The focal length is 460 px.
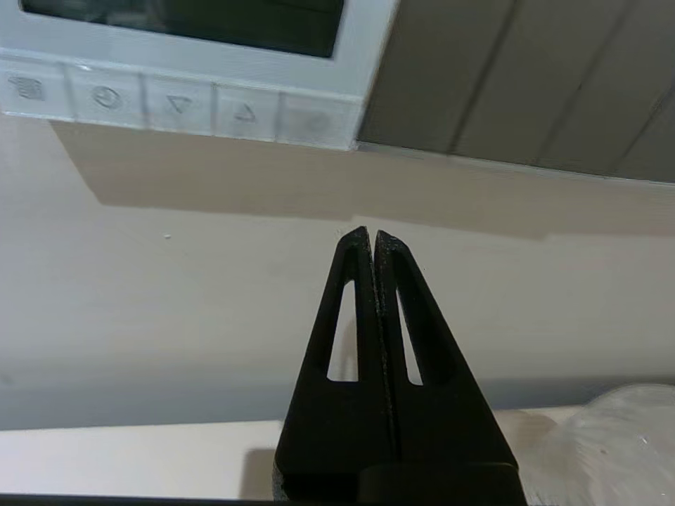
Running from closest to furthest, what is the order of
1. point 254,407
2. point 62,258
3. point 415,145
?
1. point 415,145
2. point 62,258
3. point 254,407

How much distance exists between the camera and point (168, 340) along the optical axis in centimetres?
21.9

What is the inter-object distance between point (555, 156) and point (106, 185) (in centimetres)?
14.1

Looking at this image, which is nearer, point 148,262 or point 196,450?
point 148,262

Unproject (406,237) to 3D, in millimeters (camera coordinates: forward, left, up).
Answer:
(183, -28, 6)

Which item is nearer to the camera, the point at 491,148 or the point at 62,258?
the point at 491,148

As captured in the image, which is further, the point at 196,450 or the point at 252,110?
the point at 196,450

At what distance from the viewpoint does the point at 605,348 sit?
291 mm

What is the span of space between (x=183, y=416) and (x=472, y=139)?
9.56 inches

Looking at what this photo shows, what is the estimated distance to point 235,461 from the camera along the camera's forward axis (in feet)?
0.750

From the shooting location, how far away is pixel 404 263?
11.3 centimetres

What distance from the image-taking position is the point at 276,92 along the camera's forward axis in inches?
4.35

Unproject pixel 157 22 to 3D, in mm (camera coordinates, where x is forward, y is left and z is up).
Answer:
(96, 38, 49)

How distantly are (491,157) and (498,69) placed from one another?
27 mm

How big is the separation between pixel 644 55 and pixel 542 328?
17.3cm

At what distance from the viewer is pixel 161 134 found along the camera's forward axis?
0.134 meters

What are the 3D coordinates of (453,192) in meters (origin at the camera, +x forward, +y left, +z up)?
(0.168, -0.042, 0.022)

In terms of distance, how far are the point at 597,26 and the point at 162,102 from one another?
0.352ft

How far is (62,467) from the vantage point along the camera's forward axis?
0.209 m

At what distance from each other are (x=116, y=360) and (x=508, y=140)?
0.206 metres

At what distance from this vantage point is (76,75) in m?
0.101

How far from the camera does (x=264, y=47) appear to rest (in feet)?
0.336

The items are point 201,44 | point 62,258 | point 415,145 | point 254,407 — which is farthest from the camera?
point 254,407
